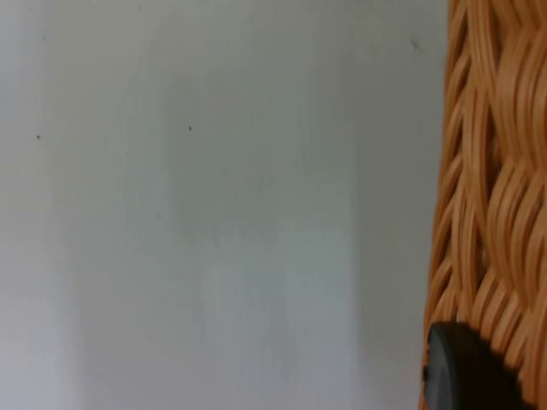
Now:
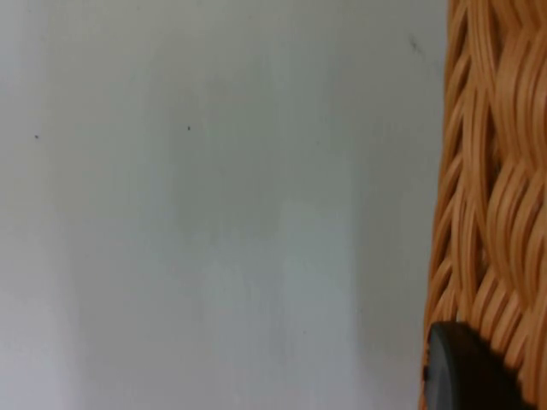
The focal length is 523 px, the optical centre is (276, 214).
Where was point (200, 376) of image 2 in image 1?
[199, 376]
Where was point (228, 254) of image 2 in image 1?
[228, 255]
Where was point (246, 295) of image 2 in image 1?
[245, 295]
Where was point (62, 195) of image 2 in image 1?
[62, 194]
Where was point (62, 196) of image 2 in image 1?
[62, 195]
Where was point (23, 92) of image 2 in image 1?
[23, 92]
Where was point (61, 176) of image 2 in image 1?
[60, 176]
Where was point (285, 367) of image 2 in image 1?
[284, 368]
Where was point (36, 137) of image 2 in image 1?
[38, 137]
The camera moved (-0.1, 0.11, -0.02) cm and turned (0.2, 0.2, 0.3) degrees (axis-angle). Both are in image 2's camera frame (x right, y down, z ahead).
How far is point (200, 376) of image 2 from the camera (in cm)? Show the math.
Match in image 1: (199, 376)
Lens distortion: small
Without the rotation = (199, 376) rotated by (-0.2, -0.2, -0.3) degrees = (198, 378)
Disparity in x = 198 − 200 = -2 px, too small to triangulate
Depth ≈ 22.1 cm
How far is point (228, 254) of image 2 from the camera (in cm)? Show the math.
Match in image 1: (228, 255)
Lens distortion: small
Without the rotation = (228, 255) rotated by (-0.2, -0.2, -0.3) degrees = (226, 257)
Disparity in y = 257 − 254 = 3 px, too small to triangulate
Depth ≈ 22.2 cm
